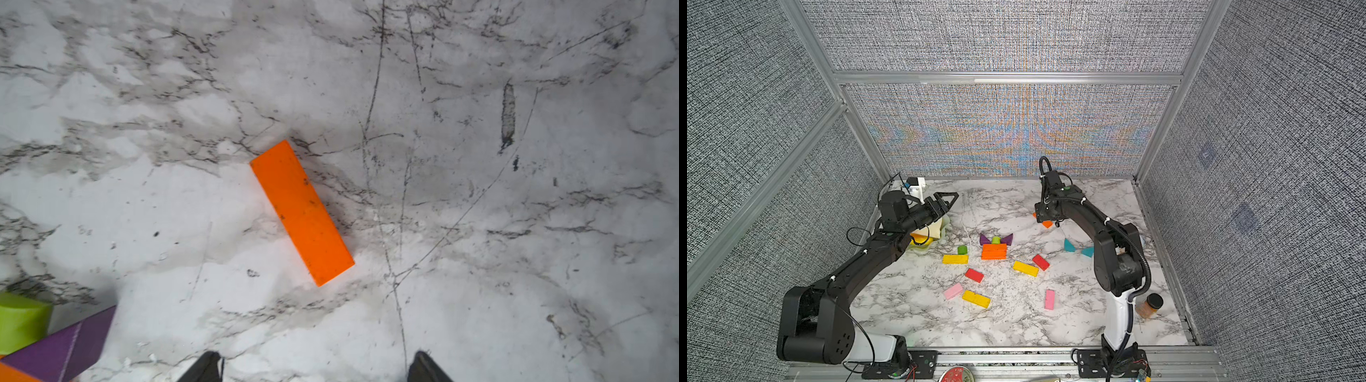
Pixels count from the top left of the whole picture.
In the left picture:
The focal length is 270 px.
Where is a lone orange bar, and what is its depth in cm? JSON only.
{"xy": [302, 212], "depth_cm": 17.6}
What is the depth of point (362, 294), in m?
0.189
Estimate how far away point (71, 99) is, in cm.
19.0
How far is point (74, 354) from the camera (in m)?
0.164
